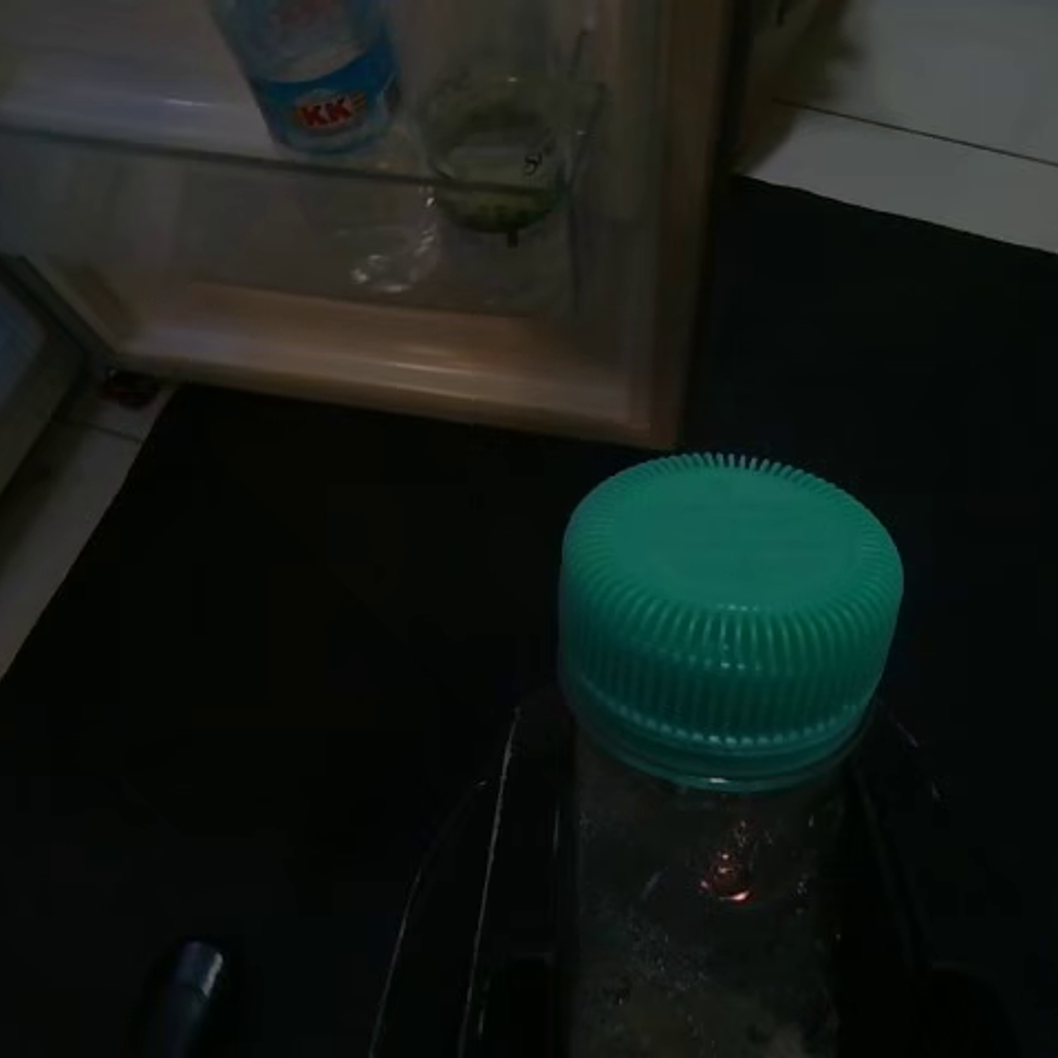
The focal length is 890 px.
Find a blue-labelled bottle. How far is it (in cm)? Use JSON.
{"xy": [307, 65], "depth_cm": 31.9}
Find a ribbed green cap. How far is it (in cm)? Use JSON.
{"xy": [732, 613], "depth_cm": 6.5}
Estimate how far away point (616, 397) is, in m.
0.717
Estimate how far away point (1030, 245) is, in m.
0.886
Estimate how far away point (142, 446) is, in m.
0.805
